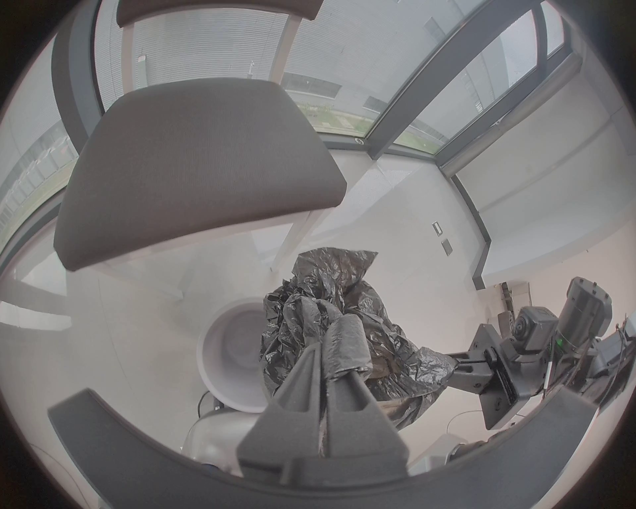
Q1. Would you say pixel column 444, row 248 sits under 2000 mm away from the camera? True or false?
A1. True

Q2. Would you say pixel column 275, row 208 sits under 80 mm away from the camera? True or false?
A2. False

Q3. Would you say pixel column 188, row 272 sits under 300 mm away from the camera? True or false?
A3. False

